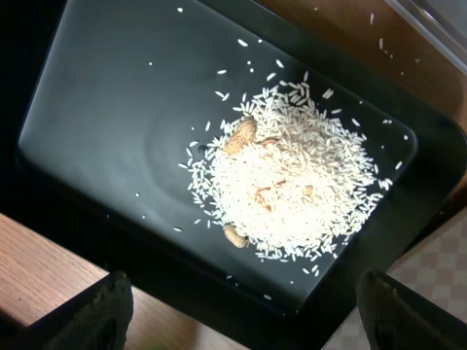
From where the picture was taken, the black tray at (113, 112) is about 0.220 meters away.
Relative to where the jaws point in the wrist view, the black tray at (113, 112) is 0.015 meters up.
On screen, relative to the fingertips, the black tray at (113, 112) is higher.
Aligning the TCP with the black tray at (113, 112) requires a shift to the left.
